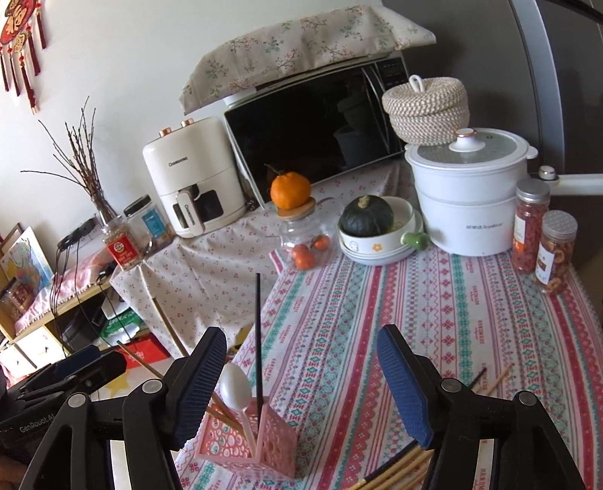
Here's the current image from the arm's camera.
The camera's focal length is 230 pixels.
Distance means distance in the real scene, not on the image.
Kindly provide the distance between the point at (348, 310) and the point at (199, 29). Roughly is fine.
96 cm.

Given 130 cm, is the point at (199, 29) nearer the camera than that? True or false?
True.

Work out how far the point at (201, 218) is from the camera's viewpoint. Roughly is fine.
66 cm.

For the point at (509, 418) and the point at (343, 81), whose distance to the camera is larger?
The point at (343, 81).

